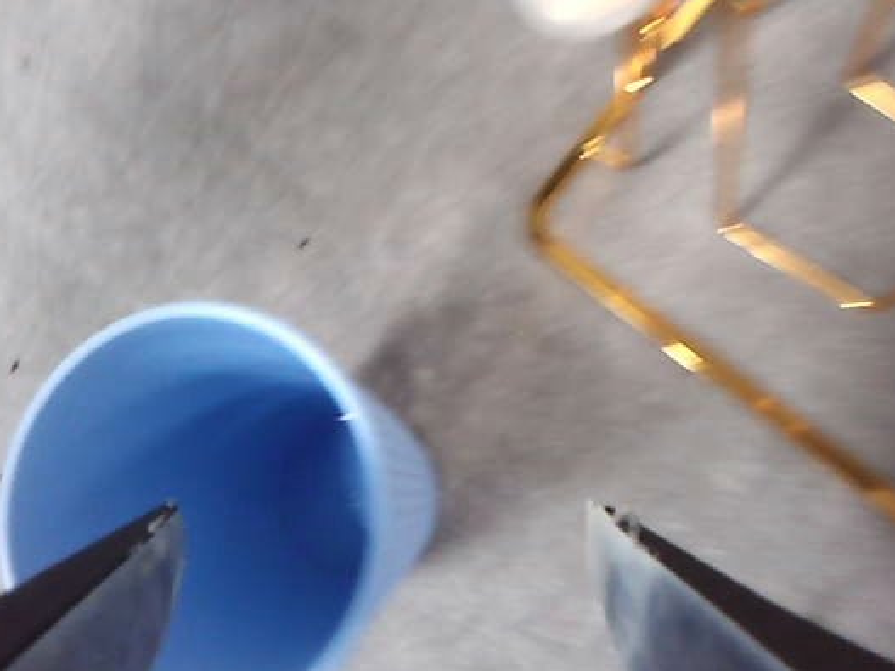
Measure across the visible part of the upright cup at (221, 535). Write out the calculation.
Real span ≈ 8.2 cm
Edges: (55, 369), (344, 658)
Span in pixels = √((344 − 55)² + (658 − 369)²) = 409 px
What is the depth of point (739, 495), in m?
0.219
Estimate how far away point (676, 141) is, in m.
0.232
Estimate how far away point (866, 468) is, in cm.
21.0
